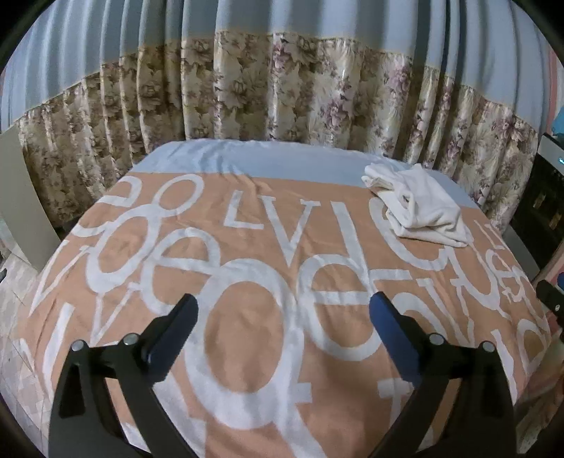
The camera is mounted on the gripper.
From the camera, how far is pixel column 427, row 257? About 302 mm from the camera.
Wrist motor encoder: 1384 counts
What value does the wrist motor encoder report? The wrist motor encoder reports 1384 counts.
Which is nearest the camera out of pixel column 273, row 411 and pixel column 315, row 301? pixel column 273, row 411
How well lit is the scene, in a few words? Brightly and evenly lit
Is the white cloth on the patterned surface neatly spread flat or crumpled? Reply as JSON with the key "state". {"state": "crumpled"}
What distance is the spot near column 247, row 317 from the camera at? Depth: 216 mm.
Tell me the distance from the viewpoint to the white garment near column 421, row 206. 342 mm.
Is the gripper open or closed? The gripper is open.
